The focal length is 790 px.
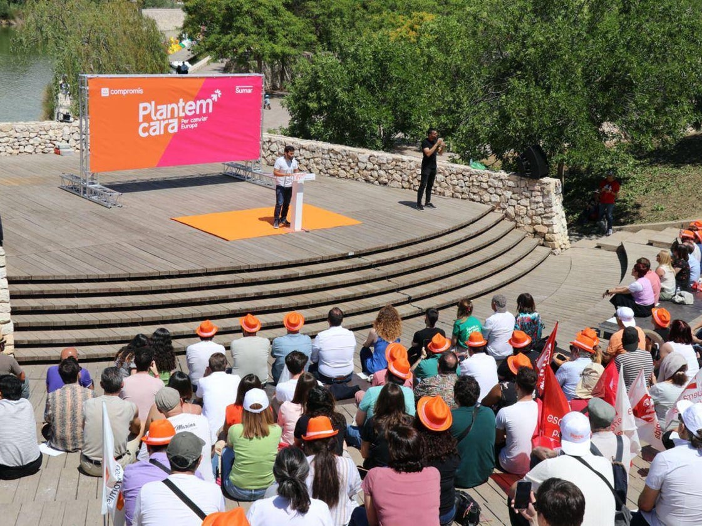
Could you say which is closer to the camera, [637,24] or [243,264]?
[243,264]

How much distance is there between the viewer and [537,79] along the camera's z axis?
62.7 ft

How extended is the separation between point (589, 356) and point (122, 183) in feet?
39.3

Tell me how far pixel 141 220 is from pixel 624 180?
59.0ft

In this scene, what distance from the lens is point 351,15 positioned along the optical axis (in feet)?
160

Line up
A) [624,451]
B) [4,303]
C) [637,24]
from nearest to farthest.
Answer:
1. [624,451]
2. [4,303]
3. [637,24]

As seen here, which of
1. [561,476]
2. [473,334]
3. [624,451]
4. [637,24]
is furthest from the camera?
[637,24]

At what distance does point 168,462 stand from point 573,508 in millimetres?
2591

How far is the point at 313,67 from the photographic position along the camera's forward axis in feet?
78.1

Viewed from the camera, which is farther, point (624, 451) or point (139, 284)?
point (139, 284)

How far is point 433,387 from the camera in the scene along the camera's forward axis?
712 cm

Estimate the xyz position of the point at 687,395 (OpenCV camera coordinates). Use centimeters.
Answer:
(300, 118, 701)

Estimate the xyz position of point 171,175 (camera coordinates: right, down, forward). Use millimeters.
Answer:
(-4163, -2031, 18291)

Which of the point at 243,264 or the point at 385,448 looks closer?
the point at 385,448

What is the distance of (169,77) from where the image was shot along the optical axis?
16.0 m

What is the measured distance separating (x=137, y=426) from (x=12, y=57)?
43.5 meters

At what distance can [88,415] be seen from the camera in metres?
6.97

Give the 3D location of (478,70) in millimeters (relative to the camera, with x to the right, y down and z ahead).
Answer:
(3317, -5017, 20559)

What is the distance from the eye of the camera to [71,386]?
23.3 ft

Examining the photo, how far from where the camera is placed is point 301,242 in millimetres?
13607

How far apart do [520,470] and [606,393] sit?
1.18 metres

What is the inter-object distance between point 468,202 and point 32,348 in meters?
10.1

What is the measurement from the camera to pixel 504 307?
925cm
